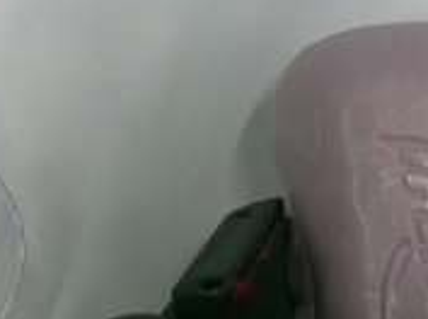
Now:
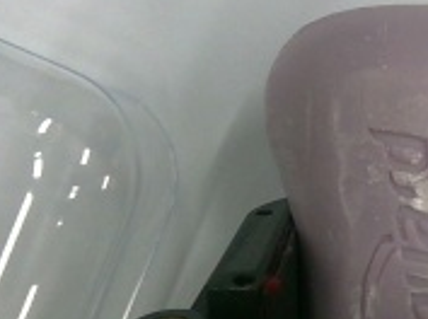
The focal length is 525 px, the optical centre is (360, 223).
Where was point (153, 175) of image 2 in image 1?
out of view
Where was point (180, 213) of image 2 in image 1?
[29, 288]
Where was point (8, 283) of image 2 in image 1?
out of view
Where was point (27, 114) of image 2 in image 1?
out of view
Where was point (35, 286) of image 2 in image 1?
out of view
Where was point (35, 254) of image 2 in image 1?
out of view
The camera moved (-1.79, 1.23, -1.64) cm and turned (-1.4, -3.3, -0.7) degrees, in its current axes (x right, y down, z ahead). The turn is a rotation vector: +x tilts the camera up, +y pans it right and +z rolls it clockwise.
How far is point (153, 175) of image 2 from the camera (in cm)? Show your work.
In image 1: out of view, so can't triangulate
Estimated depth ~ 12.6 cm
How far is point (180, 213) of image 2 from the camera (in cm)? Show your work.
In image 1: (29, 288)
Lens distortion: small
Without the rotation = (29, 288) rotated by (1.4, 3.3, 0.7) degrees = (70, 269)
Parallax in x = 70 - 180 = -110 px
Pixels from centre = 70 - 360 = -290 px
Depth = (focal length * move right - pixels from centre * move ahead) / parallax = (525 * (-1.79) - (-290) * (-1.64)) / (-110) = (-939.75 - 475.6) / (-110) = -1415.35 / (-110) = 12.9 cm
